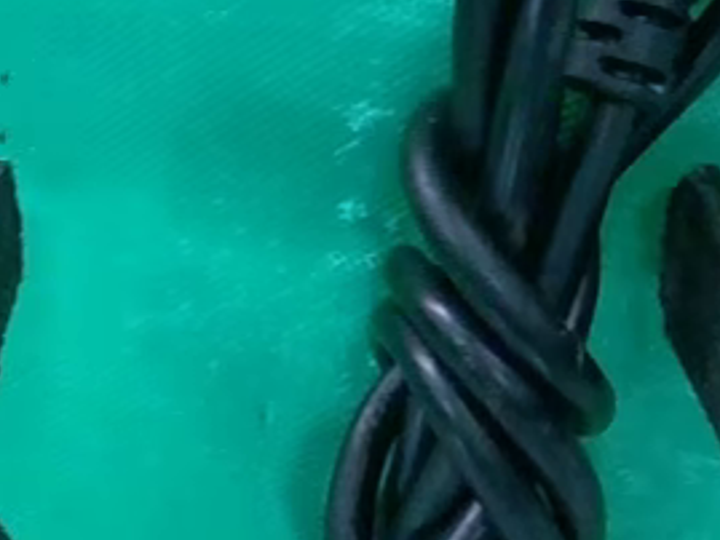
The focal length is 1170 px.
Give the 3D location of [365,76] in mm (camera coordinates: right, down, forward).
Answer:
(1, -33, 197)

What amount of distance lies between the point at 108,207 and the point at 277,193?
0.031 m

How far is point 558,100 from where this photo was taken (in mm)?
147

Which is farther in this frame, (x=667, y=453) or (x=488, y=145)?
(x=667, y=453)

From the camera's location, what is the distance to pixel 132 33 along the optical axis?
7.83 inches

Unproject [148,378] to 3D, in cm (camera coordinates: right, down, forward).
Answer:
(-3.9, 2.0, 21.6)

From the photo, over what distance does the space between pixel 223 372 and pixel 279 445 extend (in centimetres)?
1.7

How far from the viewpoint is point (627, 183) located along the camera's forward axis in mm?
194

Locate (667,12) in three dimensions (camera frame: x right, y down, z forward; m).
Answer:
(0.036, -0.031, 0.140)

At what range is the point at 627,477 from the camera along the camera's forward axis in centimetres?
20.4

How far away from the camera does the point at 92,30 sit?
0.654ft

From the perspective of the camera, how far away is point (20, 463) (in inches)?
8.77

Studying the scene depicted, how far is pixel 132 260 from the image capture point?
21.0 centimetres

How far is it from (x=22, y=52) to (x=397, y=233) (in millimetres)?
74

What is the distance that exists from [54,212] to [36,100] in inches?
0.82

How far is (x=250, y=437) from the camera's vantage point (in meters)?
0.217

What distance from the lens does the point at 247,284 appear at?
0.209m

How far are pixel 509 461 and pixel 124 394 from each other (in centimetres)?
9.0
